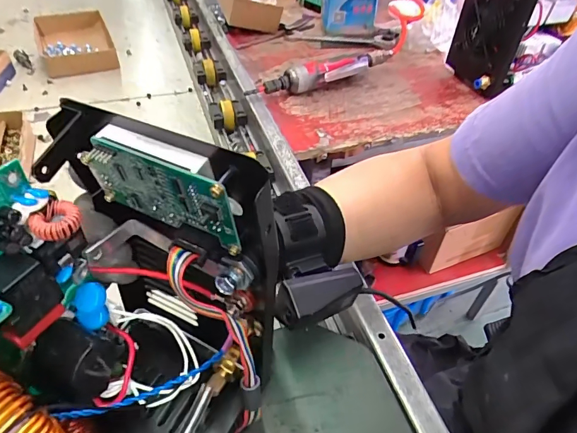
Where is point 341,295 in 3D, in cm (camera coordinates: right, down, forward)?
(3.9, 5.9, 30.8)

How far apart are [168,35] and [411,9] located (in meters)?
0.544

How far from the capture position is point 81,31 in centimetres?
89.1

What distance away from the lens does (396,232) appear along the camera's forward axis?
1.152ft

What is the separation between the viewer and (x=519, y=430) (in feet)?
0.752

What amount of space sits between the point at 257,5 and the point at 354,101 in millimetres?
283

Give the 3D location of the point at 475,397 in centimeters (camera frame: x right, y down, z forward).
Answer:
(14.7, 14.3, 32.6)

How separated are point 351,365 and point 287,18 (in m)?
0.691

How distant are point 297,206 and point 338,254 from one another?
53 millimetres

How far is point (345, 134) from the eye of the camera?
57.6cm

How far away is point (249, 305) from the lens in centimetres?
26.0

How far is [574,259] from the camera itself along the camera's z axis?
223 mm

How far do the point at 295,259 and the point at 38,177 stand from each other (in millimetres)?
177

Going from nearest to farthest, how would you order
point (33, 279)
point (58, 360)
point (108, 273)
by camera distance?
point (33, 279) < point (58, 360) < point (108, 273)

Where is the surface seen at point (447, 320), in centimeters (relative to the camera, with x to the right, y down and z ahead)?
(47.7, 31.4, 124.2)

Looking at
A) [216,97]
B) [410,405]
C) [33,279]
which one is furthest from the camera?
[216,97]

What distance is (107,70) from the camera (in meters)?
0.811

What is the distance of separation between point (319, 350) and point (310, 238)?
0.310 feet

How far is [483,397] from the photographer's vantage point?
1.029 ft

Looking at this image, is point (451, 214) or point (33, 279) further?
point (451, 214)

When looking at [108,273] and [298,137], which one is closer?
[108,273]

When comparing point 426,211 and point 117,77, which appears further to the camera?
point 117,77

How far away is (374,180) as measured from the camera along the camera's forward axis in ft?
1.139
